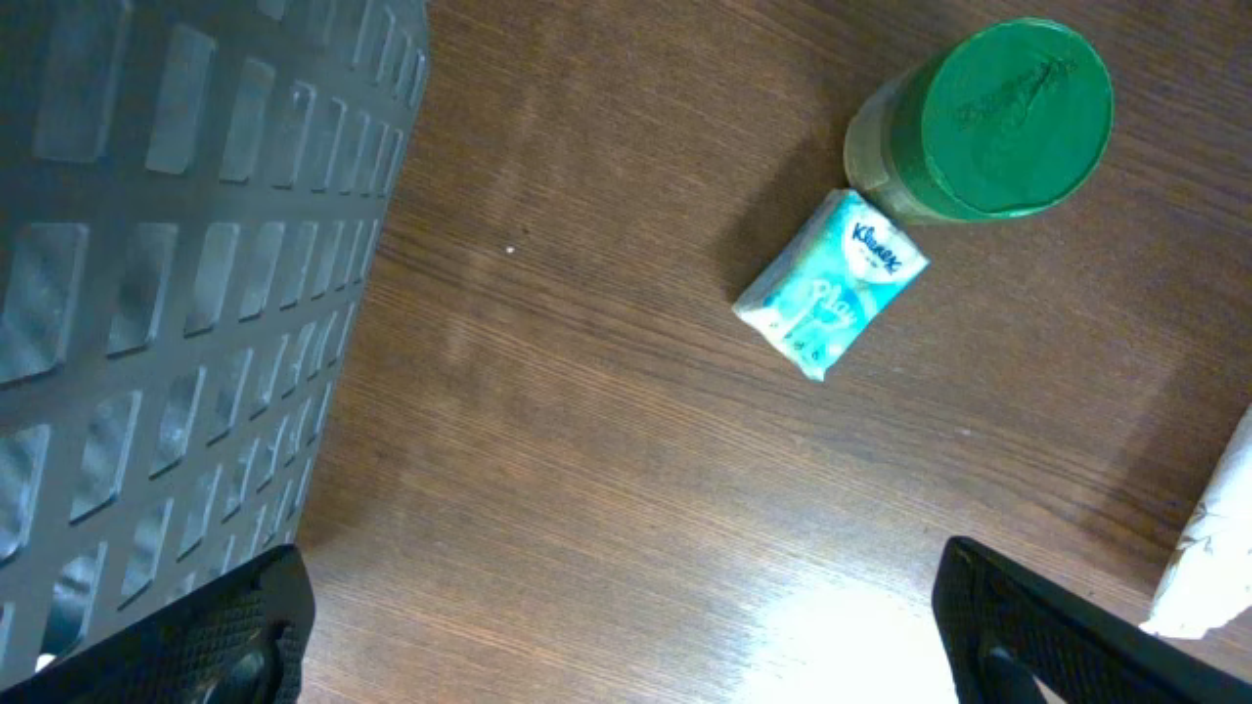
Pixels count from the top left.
> Does the green-lidded jar come in wider than 2.5 centimetres? Return a boolean.
True
> The mint-green packet: which way does the grey basket at (206, 126) have to move to get there, right or left?
Right.
> In the image, is the green-lidded jar down or up with respect to the mint-green packet?
Up.
> Is the mint-green packet less than 7 centimetres in width? Return a boolean.
True
> When the green-lidded jar is moved to the grey basket at (206, 126), does it go right or left in the photo?
Left.
> Does the grey basket at (206, 126) lie closer to the camera than the green-lidded jar, or farther from it?
Closer.
